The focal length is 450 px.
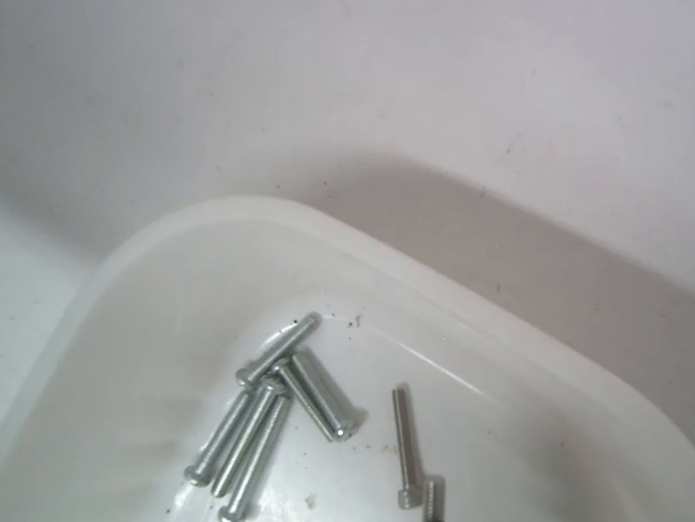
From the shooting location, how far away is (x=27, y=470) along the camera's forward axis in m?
0.135

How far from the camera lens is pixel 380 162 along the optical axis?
0.172 meters

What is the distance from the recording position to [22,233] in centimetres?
21.4

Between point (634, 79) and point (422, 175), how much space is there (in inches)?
3.18

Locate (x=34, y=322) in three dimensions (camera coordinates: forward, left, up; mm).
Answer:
(202, 123, -24)

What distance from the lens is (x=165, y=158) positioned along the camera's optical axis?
0.201 meters

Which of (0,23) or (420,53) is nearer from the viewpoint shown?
(420,53)

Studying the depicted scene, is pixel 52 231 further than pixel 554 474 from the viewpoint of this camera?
Yes

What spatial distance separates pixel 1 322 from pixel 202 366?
99 mm

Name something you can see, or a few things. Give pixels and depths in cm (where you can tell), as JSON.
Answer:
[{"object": "seventh screw", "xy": [433, 496], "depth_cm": 13.3}, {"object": "shallow white plastic storage box", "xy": [262, 208]}]

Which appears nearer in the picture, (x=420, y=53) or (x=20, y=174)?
(x=420, y=53)

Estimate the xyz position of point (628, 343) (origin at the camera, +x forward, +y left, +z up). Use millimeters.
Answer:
(131, -91, -25)

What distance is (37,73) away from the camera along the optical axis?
9.13 inches

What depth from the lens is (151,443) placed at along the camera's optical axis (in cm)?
16.0

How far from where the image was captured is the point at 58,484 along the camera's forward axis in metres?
0.143

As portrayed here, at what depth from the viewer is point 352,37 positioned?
188mm

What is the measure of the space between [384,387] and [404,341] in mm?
16

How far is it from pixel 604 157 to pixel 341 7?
118 millimetres
